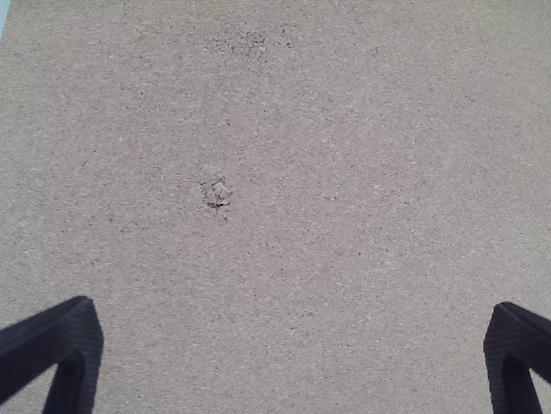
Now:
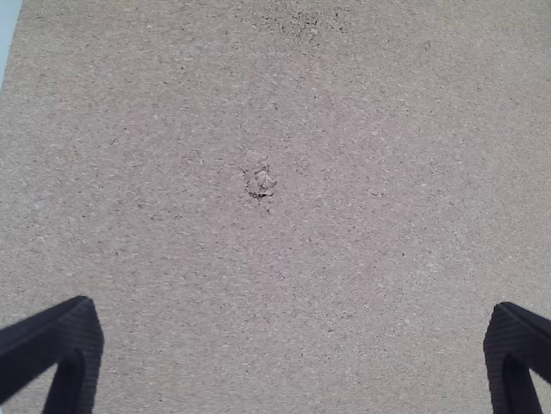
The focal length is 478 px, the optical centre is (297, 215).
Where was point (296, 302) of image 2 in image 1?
[257, 302]
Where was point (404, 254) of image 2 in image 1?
[360, 254]
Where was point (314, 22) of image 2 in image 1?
[262, 40]
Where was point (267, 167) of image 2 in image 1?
[223, 179]
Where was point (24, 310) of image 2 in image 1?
[15, 317]
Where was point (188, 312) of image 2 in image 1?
[159, 314]
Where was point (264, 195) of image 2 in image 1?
[221, 204]
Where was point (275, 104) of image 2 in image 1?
[227, 120]
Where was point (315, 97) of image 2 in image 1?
[265, 111]
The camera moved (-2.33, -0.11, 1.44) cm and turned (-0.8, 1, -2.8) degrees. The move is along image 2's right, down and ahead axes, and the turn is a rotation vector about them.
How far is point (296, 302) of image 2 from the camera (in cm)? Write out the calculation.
Match in image 1: (257, 302)
Lens distortion: small
With the camera's turn undone = (257, 302) rotated by (0.8, -1, 2.8) degrees = (245, 293)
Disparity in x = 245 - 296 = -51 px
Pixels from centre = 245 - 297 = -52 px
Depth = (focal length * move right - pixels from centre * move ahead) / disparity = (478 * (-2.33) - (-52) * 1.44) / (-51) = (-1113.74 - (-74.88)) / (-51) = -1038.86 / (-51) = 20.4 cm
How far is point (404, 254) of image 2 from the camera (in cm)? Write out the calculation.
Match in image 1: (360, 254)
Lens distortion: small
With the camera's turn undone = (360, 254) rotated by (0.8, -1, 2.8) degrees = (350, 250)
Disparity in x = 350 - 404 = -54 px
Pixels from centre = 350 - 297 = 53 px
Depth = (focal length * move right - pixels from centre * move ahead) / disparity = (478 * (-2.33) - 53 * 1.44) / (-54) = (-1113.74 - 76.32) / (-54) = -1190.06 / (-54) = 22.0 cm
